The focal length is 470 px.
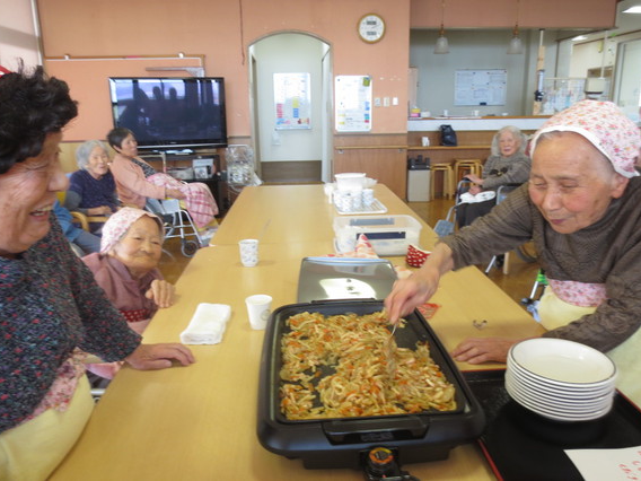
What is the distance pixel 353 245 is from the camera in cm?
206

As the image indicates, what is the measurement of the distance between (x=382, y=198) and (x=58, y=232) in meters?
2.51

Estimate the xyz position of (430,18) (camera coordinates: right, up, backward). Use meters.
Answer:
(1.71, 3.46, -7.36)

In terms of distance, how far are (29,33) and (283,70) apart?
457cm

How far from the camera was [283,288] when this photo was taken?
1759 mm

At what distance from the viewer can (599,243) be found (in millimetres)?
1244

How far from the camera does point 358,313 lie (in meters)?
1.37

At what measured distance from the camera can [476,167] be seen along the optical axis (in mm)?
7669

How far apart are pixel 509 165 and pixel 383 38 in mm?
3304

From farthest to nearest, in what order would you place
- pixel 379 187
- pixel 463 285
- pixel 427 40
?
1. pixel 427 40
2. pixel 379 187
3. pixel 463 285

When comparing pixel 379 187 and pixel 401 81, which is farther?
pixel 401 81

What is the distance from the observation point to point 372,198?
10.4 ft

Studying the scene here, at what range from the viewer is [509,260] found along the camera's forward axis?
14.9 feet

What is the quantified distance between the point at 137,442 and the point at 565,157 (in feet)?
3.74

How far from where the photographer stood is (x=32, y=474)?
888mm

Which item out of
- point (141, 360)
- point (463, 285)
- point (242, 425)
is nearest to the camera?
point (242, 425)

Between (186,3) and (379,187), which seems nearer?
(379,187)

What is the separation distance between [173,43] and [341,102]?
2.49 m

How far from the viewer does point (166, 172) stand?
6463 millimetres

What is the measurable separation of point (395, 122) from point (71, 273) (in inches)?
253

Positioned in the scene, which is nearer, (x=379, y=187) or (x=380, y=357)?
(x=380, y=357)

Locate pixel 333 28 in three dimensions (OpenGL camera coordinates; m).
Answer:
(0.19, 3.04, -6.79)

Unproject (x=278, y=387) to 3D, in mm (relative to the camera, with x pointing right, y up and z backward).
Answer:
(-88, -308, -991)
